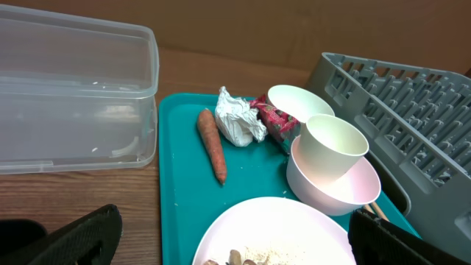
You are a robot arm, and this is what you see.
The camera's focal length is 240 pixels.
How far would the fingers have to move in a straight line to touch the orange carrot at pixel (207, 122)? Measure in inches. Return JSON.
Answer: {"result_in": 10.0}
How far across, left or right, is the pink bowl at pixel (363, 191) from the jaws? Measure in inches. Return JSON. Count right as positive.
Answer: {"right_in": 6.3}
Would the gripper still be short of the pink bowl after advancing 3 inches in the direction it points? Return JSON.
Answer: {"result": true}
